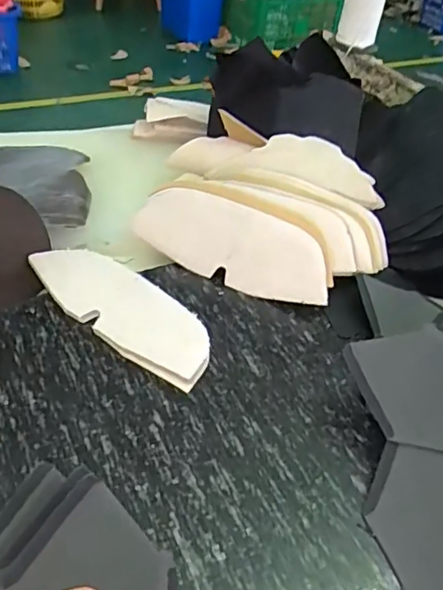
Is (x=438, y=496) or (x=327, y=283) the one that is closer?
(x=438, y=496)

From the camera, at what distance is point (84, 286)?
41.6cm

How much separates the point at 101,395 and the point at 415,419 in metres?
0.19

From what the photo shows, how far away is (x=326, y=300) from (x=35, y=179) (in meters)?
0.28

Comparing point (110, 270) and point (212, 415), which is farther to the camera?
point (110, 270)

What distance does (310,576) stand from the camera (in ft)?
0.92

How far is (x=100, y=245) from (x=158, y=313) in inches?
4.35

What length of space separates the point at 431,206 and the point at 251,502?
29.2 centimetres

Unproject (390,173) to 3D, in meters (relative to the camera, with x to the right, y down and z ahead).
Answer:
(0.156, -0.112, 0.498)

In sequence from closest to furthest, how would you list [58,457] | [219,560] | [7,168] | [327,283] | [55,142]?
1. [219,560]
2. [58,457]
3. [327,283]
4. [7,168]
5. [55,142]

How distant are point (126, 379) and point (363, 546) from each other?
172 millimetres

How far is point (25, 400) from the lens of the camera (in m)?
0.34

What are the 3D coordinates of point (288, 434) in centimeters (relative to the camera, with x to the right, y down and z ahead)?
(4.2, 8.7, 34.1)

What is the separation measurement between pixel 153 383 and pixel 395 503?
0.535 ft

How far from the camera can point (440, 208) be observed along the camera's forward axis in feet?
1.48

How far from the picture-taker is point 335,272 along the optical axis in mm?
428

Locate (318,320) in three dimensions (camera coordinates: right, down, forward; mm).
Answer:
(75, 20, 419)

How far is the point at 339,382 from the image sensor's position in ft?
1.23

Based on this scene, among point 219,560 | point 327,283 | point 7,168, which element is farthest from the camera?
point 7,168

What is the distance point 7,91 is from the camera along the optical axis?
2547 millimetres

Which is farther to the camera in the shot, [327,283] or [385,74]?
[385,74]

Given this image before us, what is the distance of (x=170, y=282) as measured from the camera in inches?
17.32

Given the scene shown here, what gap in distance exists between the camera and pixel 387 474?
0.31 metres
